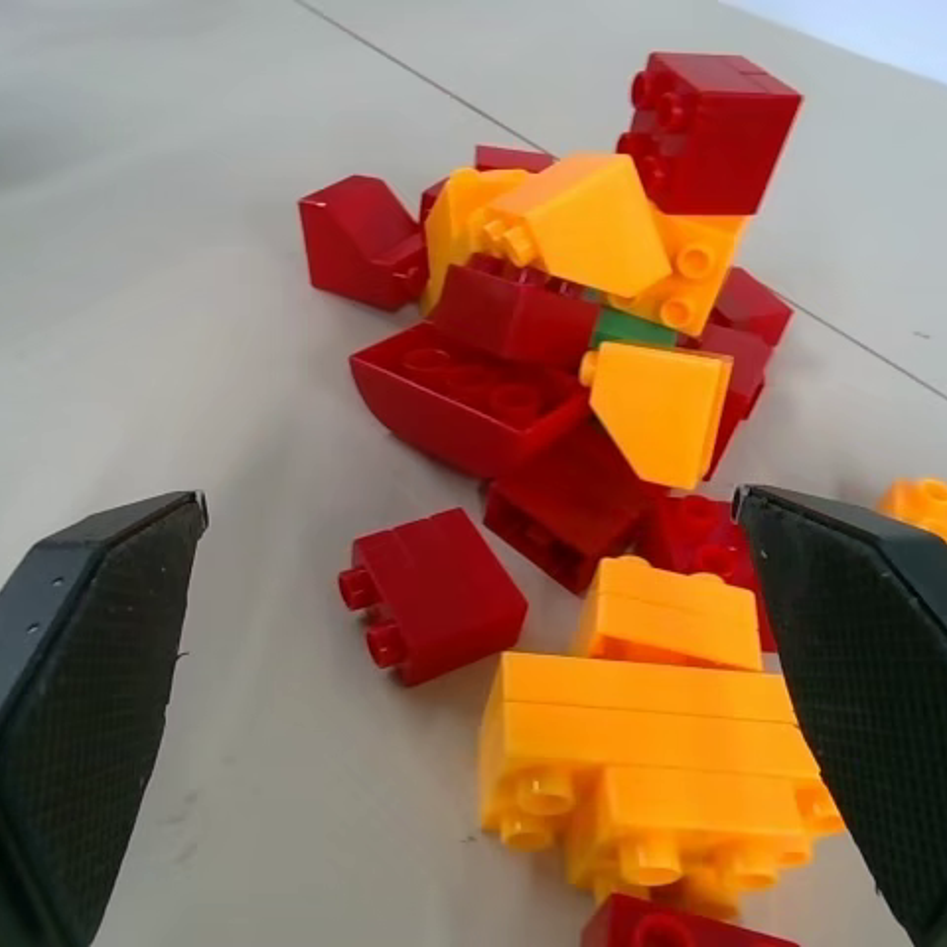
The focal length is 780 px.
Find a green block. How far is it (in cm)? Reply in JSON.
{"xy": [634, 326], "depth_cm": 18.1}
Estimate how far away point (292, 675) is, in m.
0.164
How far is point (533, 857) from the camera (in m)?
0.141
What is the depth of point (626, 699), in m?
0.131
